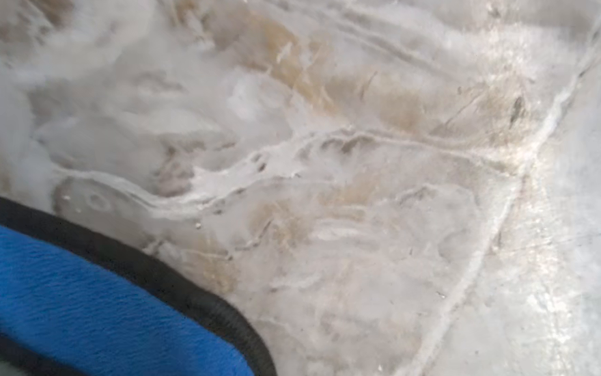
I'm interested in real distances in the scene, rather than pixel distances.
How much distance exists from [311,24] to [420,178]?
0.170ft

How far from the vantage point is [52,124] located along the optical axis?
0.145 metres

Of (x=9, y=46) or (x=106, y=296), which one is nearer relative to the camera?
(x=106, y=296)

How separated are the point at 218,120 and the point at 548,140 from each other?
93mm

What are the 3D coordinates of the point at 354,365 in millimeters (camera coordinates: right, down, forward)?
(16, 50, 131)

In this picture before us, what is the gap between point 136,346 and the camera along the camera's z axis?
0.113m

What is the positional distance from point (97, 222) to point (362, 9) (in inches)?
3.89

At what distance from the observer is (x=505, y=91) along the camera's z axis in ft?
0.444

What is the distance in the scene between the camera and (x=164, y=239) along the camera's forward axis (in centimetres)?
13.9

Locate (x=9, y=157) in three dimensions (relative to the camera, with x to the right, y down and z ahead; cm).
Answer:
(-9.3, -0.8, 14.5)

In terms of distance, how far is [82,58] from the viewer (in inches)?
5.76

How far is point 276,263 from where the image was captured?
136mm

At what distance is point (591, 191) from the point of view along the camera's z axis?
0.131m

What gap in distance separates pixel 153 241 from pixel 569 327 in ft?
0.405

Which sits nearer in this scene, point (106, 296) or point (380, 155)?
point (106, 296)

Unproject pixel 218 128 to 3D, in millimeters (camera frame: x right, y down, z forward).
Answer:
(-25, -16, 141)

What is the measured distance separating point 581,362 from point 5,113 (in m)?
0.186

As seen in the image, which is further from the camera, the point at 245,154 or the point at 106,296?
the point at 245,154

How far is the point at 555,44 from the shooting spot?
0.135 m

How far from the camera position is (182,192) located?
140 mm

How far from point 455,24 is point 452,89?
17 mm
